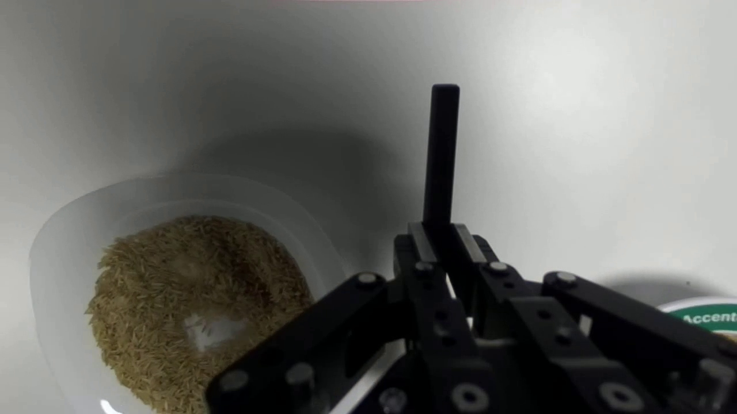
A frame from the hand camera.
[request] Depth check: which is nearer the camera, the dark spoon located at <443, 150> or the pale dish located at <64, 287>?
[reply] It's the dark spoon.
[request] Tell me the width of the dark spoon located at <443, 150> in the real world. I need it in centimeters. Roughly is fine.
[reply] That'd be about 1 centimeter.
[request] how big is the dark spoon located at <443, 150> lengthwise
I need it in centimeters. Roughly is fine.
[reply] Around 5 centimeters long.
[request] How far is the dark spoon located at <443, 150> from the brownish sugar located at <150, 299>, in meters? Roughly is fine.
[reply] The distance is about 0.24 meters.
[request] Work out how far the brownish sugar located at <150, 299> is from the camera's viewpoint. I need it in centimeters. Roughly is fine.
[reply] 29 centimeters from the camera.
